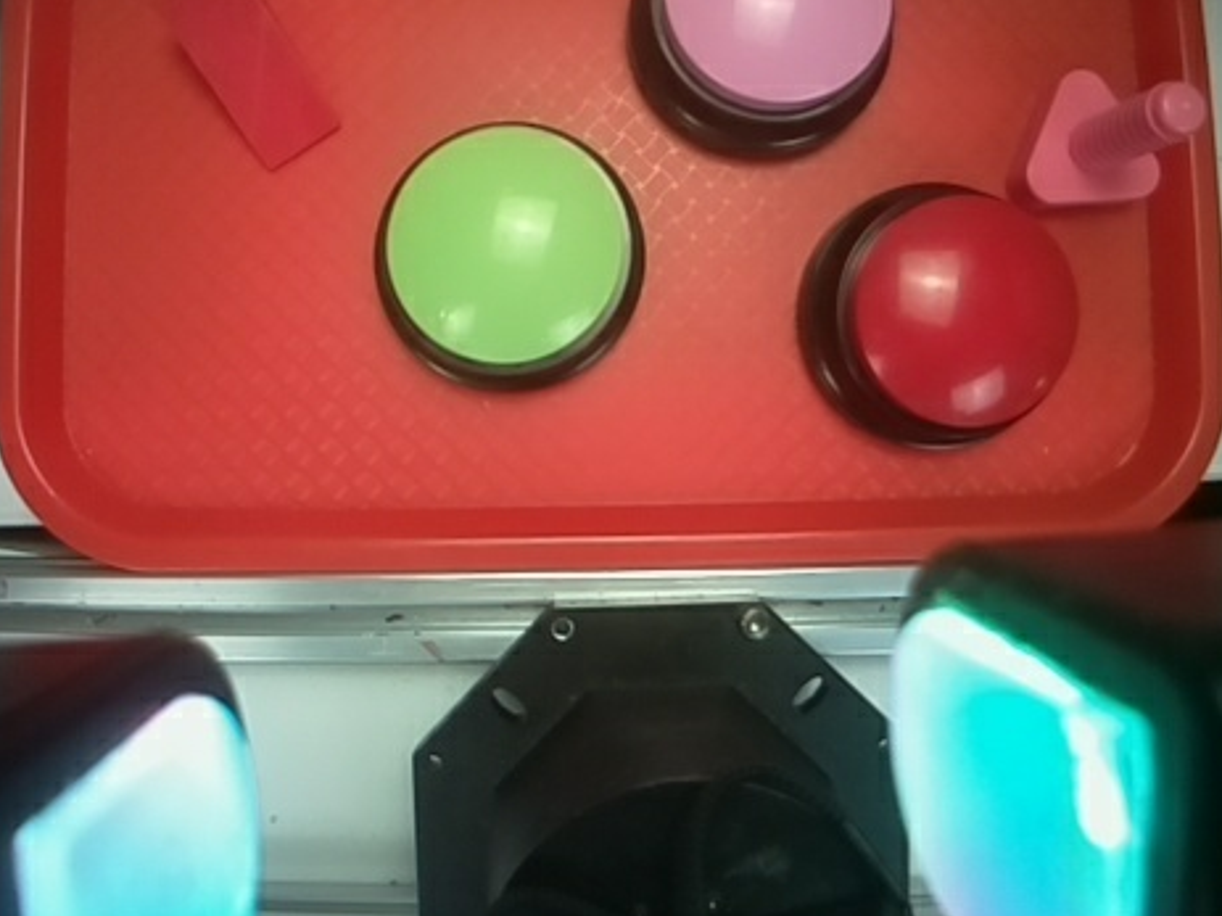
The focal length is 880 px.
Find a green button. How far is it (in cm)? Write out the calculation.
Location: (508, 249)
Opposite edges: (422, 332), (595, 159)
Apparent size = √((595 − 422)² + (332 − 159)²) = 245 px
Physical size ≈ 7.1 cm
Depth = focal length × physical size ÷ apparent size = 880 × 7.1 ÷ 245 = 25.5 cm
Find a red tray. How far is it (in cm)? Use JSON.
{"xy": [312, 468], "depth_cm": 28.4}
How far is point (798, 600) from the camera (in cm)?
27.6
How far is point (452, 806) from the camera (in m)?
0.25
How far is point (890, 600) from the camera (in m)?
0.28
